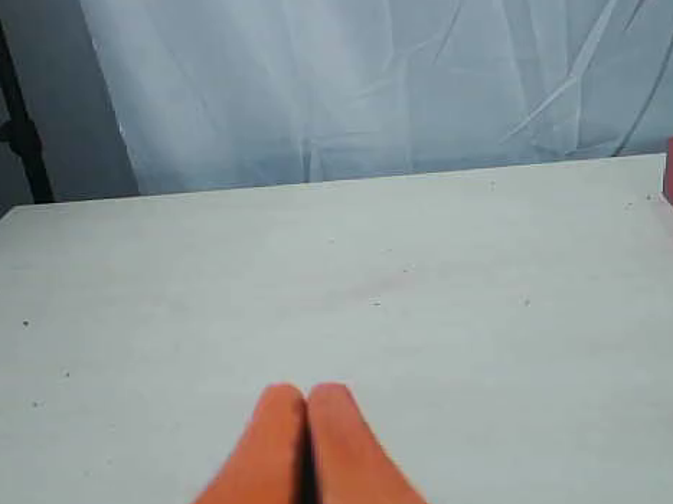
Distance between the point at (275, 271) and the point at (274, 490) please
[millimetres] 477 mm
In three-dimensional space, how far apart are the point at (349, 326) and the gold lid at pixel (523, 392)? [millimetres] This image doesn't seem to have a gold lid in it.
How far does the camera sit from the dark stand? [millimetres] 716 mm
